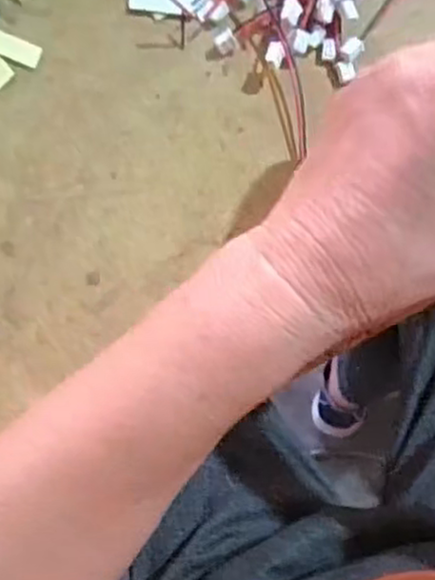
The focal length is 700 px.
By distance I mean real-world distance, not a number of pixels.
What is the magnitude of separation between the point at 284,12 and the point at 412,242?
125mm

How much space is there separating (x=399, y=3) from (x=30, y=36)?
154 millimetres

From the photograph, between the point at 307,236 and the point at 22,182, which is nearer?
the point at 307,236

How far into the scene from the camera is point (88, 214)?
31.0cm

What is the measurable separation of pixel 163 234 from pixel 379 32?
0.400ft

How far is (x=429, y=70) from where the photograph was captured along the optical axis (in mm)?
223

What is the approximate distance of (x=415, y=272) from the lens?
0.748ft

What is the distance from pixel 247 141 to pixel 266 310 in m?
0.104

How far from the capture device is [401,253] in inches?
8.85

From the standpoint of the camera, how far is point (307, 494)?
548mm

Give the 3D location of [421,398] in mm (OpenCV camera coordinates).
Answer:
(157, 84, 527)

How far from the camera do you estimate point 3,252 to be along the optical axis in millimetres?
311

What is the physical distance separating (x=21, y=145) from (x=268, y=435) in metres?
0.318

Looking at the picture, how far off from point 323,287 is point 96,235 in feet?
0.391

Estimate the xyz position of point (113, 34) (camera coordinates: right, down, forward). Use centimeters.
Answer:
(-4.2, -10.3, 31.7)

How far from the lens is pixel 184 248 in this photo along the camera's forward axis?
0.308 metres

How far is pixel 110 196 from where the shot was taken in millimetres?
311

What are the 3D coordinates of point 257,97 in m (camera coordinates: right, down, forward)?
(0.017, -0.078, 0.313)

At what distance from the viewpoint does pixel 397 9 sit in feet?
1.023

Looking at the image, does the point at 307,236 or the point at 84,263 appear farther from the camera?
the point at 84,263
